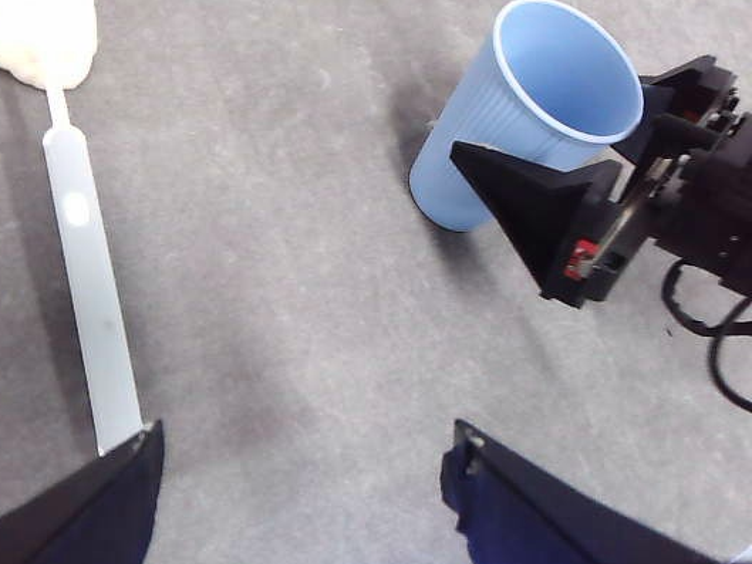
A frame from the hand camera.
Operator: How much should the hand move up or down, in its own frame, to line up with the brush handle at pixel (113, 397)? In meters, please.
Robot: 0.055 m down
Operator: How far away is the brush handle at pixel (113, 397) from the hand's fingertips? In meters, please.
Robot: 0.166 m
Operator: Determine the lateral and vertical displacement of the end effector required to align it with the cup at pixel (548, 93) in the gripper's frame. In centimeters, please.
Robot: 12.6 cm right / 6.0 cm up
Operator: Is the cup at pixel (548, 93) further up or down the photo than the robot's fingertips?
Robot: up
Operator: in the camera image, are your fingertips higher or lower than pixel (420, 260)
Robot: lower
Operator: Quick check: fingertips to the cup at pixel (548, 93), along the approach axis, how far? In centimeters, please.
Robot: 25.7 cm
